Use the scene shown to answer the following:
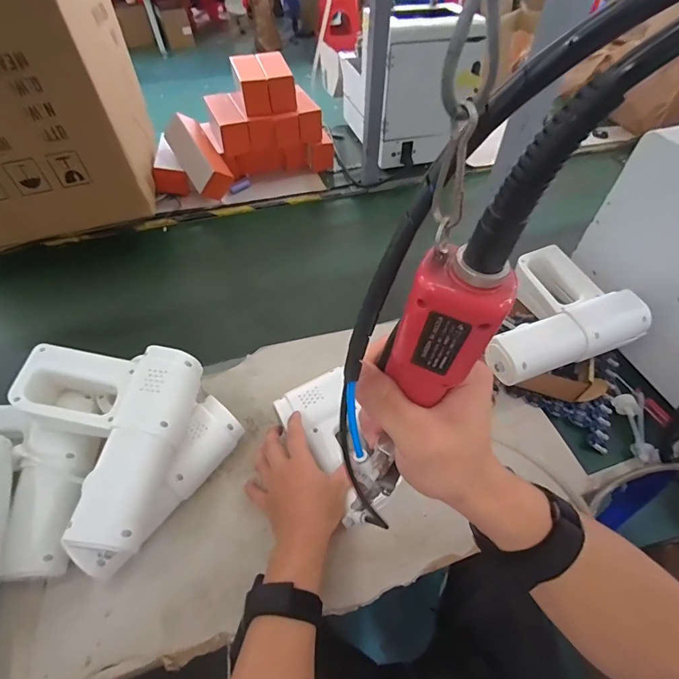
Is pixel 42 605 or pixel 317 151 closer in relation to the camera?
pixel 42 605

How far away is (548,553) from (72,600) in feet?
1.540

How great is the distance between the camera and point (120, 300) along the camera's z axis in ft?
2.670

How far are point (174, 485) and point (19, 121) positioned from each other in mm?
601

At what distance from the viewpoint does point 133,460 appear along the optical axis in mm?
386

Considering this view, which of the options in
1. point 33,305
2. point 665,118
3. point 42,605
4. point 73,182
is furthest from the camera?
point 665,118

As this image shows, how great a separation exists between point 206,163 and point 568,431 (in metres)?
0.816

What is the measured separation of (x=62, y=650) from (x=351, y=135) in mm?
1197

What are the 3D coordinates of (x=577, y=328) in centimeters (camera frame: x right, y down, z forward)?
(30.0, -1.2, 48.8)

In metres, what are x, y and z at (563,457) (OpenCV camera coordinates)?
(0.295, 0.157, 0.501)

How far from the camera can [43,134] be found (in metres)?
0.640

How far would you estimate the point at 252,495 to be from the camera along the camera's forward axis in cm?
44.5

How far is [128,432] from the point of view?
397mm

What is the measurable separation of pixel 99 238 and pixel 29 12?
14.25 inches

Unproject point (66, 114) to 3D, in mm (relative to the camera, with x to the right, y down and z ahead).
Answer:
(-422, -346, 636)

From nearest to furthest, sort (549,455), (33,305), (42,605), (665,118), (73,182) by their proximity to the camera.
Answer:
(42,605)
(549,455)
(73,182)
(33,305)
(665,118)

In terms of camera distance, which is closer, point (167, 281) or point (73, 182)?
point (73, 182)

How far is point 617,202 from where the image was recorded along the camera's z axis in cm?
55.1

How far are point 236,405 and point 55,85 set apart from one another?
0.547m

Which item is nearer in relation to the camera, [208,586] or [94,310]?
[208,586]

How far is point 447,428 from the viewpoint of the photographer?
0.667 ft

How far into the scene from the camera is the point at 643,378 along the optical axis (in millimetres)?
573

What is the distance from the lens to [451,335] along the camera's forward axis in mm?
165
